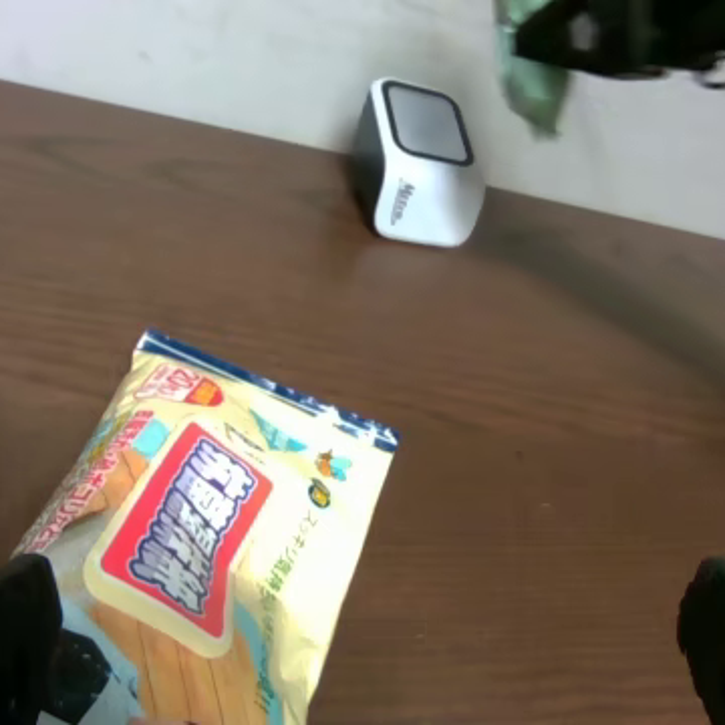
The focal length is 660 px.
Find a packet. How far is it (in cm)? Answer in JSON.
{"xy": [198, 530], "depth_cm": 22.2}
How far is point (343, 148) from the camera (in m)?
0.617
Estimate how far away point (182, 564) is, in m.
0.206
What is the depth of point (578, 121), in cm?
65.3
